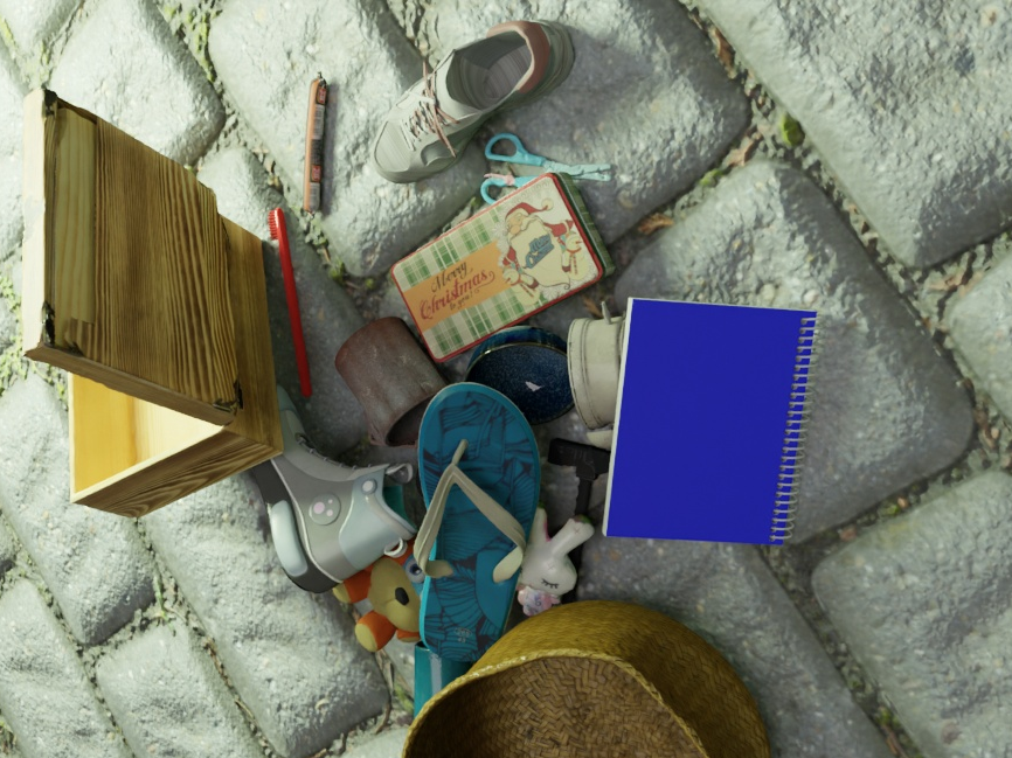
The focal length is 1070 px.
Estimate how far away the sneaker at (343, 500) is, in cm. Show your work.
Edges: (288, 395), (289, 578)
Real size parallel to the image plane ≈ 19.6 cm
Apparent size = √((289 − 288)² + (578 − 395)²) = 183 px
Depth = focal length × real size ÷ apparent size = 1070 × 19.6 ÷ 183 = 114.6 cm
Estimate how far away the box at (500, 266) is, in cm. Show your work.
Edges: (409, 316), (590, 219)
Real size parallel to the image plane ≈ 20.0 cm
Apparent size = √((590 − 409)² + (316 − 219)²) = 205 px
Depth = focal length × real size ÷ apparent size = 1070 × 20.0 ÷ 205 = 104.4 cm
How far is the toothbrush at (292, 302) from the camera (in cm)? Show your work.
Edges: (274, 207), (305, 398)
Real size parallel to the image plane ≈ 21.7 cm
Apparent size = √((305 − 274)² + (398 − 207)²) = 193 px
Depth = focal length × real size ÷ apparent size = 1070 × 21.7 ÷ 193 = 120.3 cm
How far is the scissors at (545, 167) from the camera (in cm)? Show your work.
Edges: (480, 191), (611, 165)
Real size parallel to the image plane ≈ 12.9 cm
Apparent size = √((611 − 480)² + (191 − 165)²) = 134 px
Depth = focal length × real size ÷ apparent size = 1070 × 12.9 ÷ 134 = 103.0 cm
